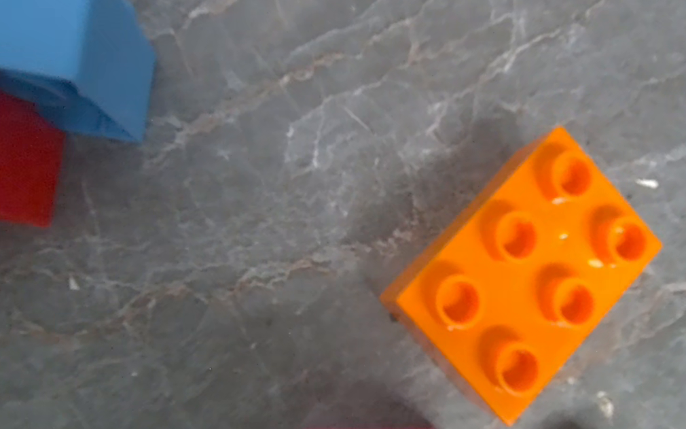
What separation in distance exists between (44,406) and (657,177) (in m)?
0.150

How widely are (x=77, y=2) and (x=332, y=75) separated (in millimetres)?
52

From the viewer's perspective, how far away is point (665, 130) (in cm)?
11.7

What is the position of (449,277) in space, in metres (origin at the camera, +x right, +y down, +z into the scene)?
(0.020, 0.011, 0.083)

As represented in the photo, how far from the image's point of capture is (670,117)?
0.117m

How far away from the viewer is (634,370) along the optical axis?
10.7 cm

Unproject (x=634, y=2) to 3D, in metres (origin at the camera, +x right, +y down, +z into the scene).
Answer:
(0.076, -0.051, 0.120)

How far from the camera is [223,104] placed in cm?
10.5

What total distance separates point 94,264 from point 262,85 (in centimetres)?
5.2

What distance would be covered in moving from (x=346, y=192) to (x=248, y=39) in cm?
4.0

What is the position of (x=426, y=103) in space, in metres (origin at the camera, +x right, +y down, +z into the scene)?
(0.020, -0.025, 0.110)

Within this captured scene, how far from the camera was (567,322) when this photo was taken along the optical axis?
84 millimetres

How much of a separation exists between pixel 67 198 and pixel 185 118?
2.9cm

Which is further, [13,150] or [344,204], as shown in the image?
[344,204]

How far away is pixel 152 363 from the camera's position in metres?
0.096

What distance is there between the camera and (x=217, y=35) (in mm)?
107

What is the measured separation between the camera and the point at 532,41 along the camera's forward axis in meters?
0.116

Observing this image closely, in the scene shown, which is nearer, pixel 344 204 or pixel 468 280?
pixel 468 280

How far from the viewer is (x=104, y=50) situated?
80mm
